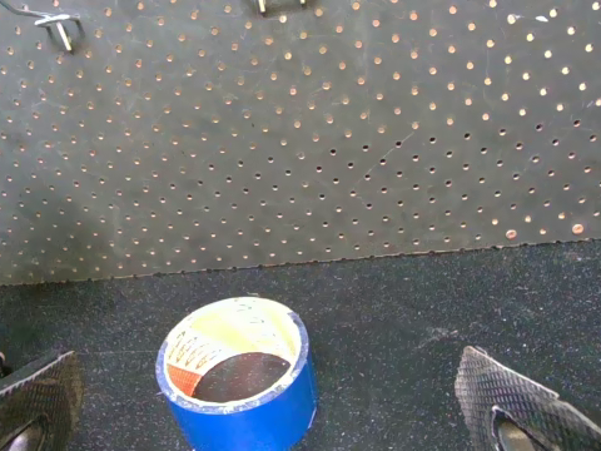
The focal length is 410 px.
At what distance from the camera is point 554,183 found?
0.34 meters

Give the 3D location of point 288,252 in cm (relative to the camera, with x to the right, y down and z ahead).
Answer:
(-1.2, 2.5, 38.1)

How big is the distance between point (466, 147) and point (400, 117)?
5.8cm

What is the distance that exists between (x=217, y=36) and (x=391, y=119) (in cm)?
14.4

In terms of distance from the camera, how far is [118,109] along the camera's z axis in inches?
12.82

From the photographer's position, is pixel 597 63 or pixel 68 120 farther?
pixel 68 120

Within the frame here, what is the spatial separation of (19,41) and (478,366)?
0.38 meters

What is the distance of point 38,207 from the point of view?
1.219 feet

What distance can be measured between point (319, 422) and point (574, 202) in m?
0.27

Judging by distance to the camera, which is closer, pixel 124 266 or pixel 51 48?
pixel 51 48

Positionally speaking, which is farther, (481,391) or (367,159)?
(367,159)

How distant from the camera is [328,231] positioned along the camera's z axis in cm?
36.9

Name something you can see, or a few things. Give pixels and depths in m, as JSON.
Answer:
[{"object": "blue tape roll", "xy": [237, 368], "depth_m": 0.289}]

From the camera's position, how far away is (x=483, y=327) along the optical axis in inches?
11.63

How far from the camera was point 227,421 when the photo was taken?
8.21 inches

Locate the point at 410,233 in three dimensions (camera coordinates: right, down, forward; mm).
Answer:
(94, 7, 365)

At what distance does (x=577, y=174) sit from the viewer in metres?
0.34

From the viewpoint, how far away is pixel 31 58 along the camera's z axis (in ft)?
1.01
